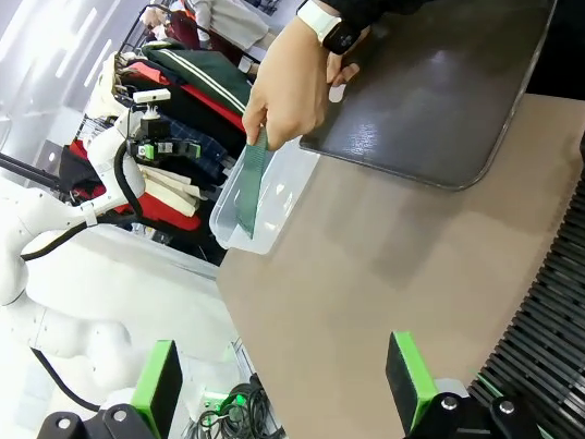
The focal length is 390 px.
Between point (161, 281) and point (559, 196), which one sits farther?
point (161, 281)

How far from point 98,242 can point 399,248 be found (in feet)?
6.083

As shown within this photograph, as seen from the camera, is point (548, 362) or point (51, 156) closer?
point (548, 362)

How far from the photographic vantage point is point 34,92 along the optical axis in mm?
3664

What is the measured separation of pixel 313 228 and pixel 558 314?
498 mm

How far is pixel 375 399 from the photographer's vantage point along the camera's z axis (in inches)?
17.70

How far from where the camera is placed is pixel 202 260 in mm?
2510

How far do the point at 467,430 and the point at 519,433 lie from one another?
15 mm

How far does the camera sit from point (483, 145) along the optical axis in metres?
0.360

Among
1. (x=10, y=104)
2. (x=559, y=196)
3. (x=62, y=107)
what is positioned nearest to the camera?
(x=559, y=196)

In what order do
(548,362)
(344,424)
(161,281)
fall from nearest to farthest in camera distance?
1. (548,362)
2. (344,424)
3. (161,281)

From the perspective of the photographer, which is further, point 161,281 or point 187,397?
point 161,281

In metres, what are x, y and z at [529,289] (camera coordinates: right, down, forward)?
(0.231, 0.065, 0.330)

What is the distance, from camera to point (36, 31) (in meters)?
2.885

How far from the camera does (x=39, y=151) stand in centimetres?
473.7

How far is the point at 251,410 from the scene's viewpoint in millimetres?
867

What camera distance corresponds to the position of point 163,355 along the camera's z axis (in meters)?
0.135

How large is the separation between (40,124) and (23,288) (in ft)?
15.553

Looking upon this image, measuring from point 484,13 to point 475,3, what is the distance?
0.029m

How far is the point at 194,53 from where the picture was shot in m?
1.740

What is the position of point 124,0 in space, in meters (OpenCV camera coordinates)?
(-2.564, -3.436, 5.078)

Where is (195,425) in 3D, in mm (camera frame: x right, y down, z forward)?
(-276, 592, 1003)
